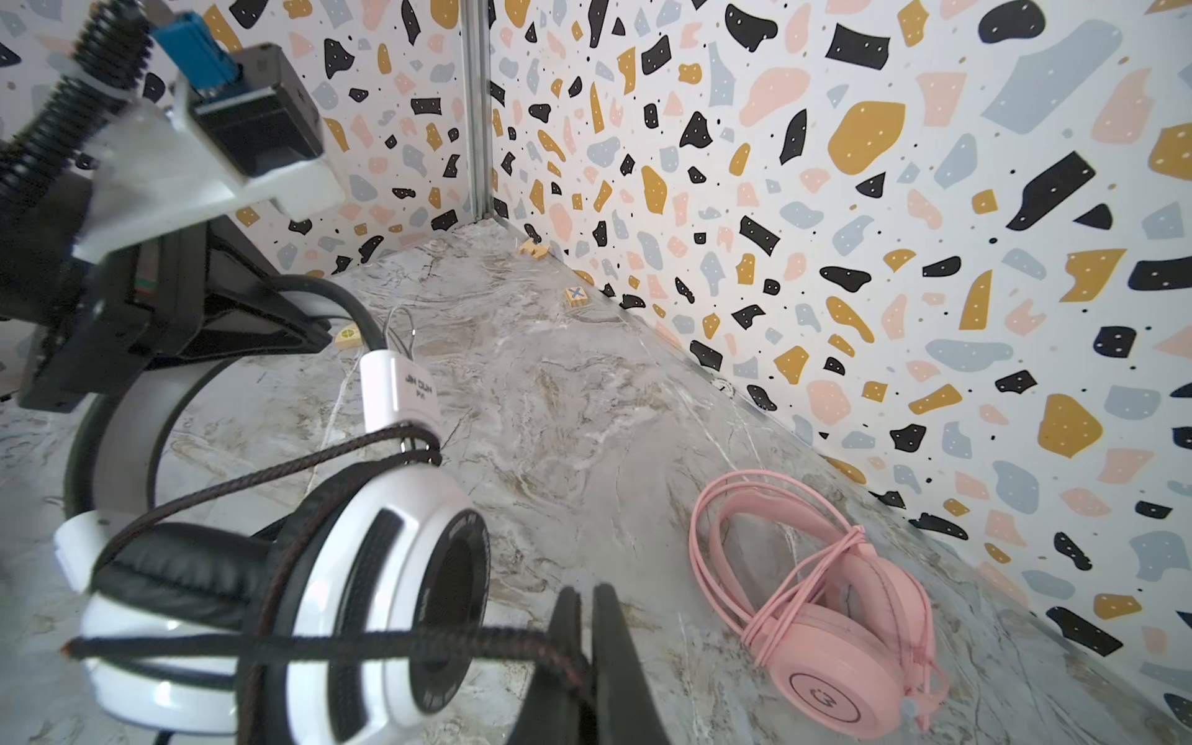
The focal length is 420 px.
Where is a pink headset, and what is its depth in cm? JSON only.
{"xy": [846, 668], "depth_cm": 31.7}
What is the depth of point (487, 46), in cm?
67.5
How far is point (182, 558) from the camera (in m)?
0.140
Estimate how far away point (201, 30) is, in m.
0.128
